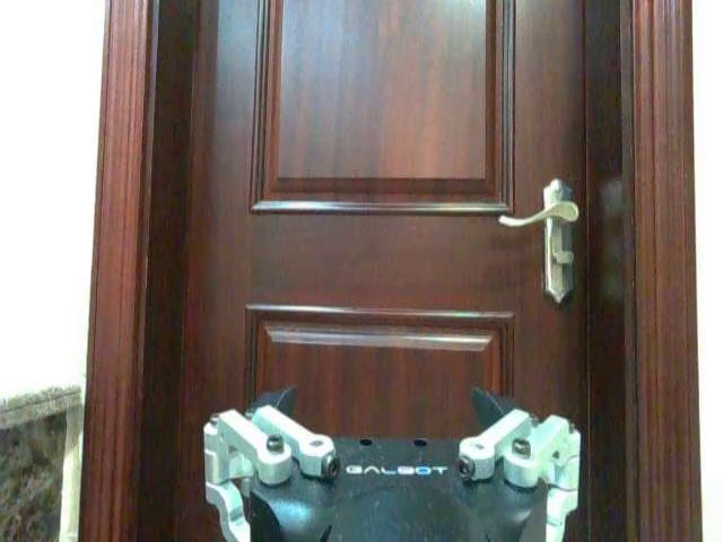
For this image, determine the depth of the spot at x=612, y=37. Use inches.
20.4 inches.
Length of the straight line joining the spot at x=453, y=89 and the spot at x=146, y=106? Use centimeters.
48.2 centimeters.
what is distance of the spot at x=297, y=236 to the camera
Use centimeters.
62.9 centimeters.
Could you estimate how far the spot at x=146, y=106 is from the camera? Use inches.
21.6 inches.
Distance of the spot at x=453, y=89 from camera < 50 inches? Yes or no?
Yes.
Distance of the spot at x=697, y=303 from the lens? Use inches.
18.8 inches.
